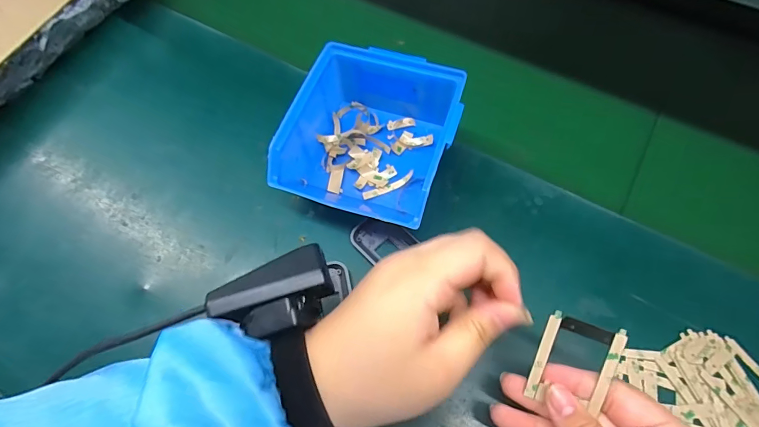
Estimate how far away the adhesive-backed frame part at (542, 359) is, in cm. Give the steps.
Edges: (560, 310), (530, 398)
True span: about 5.2 cm
Span in the image = sqrt((560 - 530)^2 + (398 - 310)^2) = 93 px
Focal length: about 400 px
Depth = focal length * true span / span in the image = 400 * 5.2 / 93 = 22.4 cm
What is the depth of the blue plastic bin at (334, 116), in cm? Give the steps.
Edges: (295, 95), (449, 147)
True span: about 13.3 cm
Span in the image = sqrt((449 - 295)^2 + (147 - 95)^2) = 163 px
Depth = focal length * true span / span in the image = 400 * 13.3 / 163 = 32.6 cm
